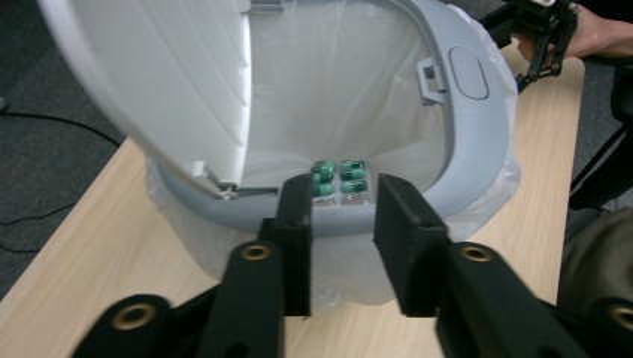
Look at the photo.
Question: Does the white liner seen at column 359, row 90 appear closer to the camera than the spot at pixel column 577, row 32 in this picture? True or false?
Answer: True.

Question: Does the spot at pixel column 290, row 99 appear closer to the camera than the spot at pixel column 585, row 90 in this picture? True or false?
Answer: True.

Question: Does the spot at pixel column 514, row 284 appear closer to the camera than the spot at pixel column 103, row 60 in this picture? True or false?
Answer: True.

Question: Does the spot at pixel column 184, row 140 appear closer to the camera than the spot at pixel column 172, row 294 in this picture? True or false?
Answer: True.

